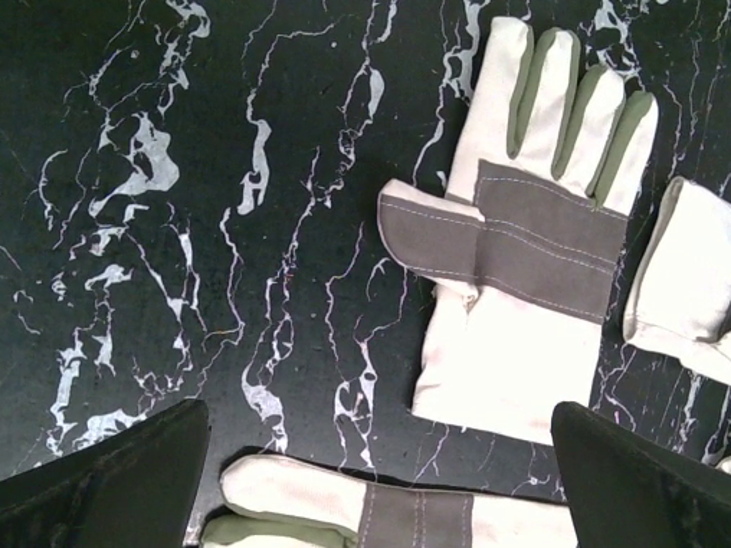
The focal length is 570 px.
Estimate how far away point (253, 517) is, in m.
0.32
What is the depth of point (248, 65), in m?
0.30
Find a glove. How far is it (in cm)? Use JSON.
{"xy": [518, 243], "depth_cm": 34.7}
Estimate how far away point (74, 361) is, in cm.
28.8
